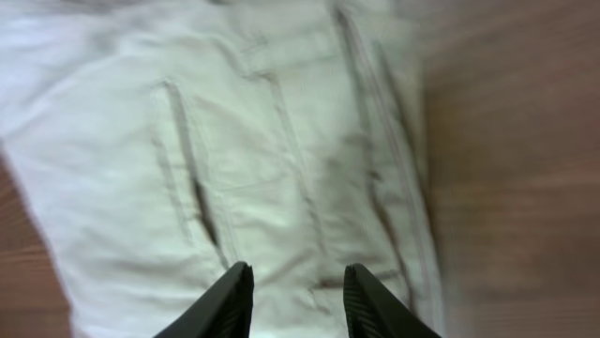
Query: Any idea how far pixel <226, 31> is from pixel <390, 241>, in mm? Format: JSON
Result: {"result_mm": 171}
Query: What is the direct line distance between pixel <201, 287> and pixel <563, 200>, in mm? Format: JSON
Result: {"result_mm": 233}
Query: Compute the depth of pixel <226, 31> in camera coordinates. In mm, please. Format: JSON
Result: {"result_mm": 192}
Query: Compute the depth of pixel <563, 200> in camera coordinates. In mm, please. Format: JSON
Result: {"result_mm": 165}
